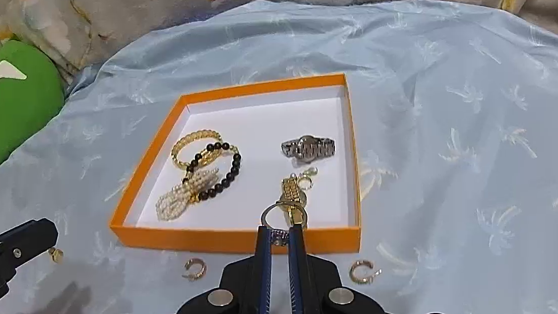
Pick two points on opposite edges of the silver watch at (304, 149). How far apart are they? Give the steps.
Real span ≈ 4.8 cm
Edge pixels: (285, 155), (333, 140)
Span in pixels = √((333 - 285)² + (155 - 140)²) = 50 px
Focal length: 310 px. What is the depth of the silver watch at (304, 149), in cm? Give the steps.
Distance from the camera = focal length × real span / span in pixels = 310 × 4.8 / 50 = 29.8 cm
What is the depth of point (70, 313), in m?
0.20
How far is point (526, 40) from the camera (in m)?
0.37
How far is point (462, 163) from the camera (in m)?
0.24
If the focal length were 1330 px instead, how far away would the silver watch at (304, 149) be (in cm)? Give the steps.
Distance from the camera = focal length × real span / span in pixels = 1330 × 4.8 / 50 = 127.7 cm
